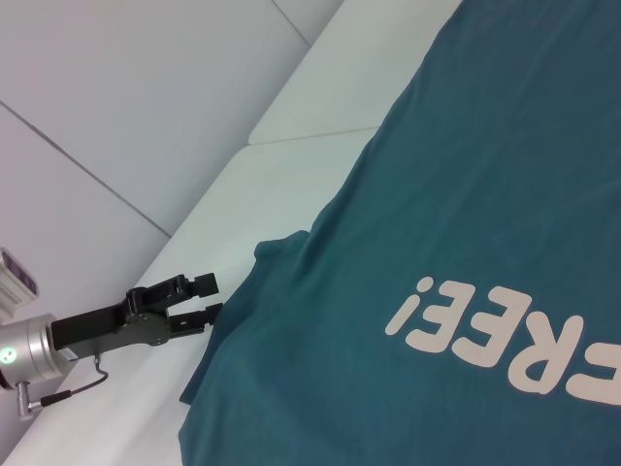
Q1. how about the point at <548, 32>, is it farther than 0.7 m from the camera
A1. No

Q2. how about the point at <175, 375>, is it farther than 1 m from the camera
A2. No

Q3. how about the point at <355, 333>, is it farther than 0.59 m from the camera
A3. No

